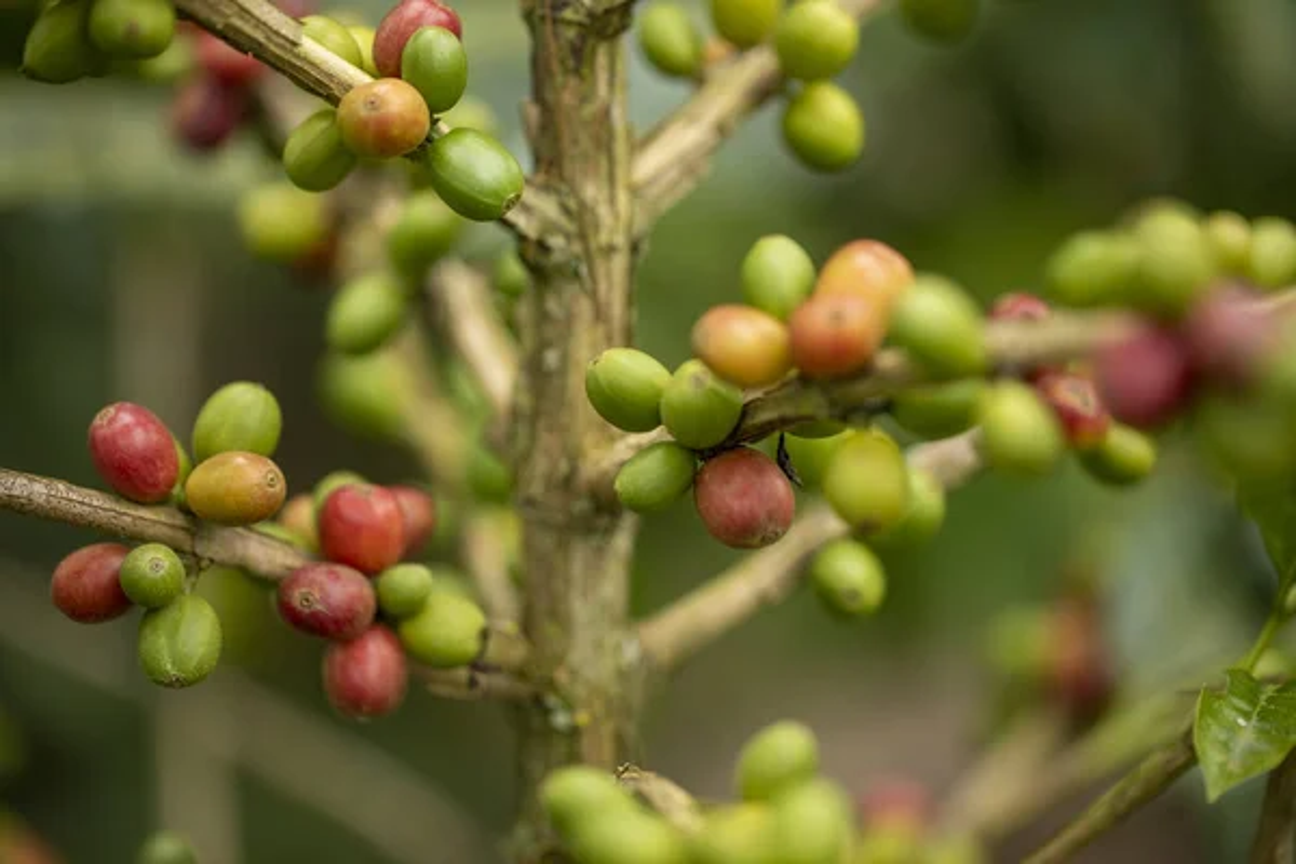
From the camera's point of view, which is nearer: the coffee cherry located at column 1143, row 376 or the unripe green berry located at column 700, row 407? The coffee cherry.
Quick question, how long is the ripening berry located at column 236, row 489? 1.6 cm end to end.
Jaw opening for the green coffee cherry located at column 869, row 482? roughly 1.1 cm
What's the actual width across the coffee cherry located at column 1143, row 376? 1.2 cm or so.
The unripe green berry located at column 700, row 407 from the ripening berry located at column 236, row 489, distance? Around 7.6 cm.
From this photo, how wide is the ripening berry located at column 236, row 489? Close to 1.1 cm.
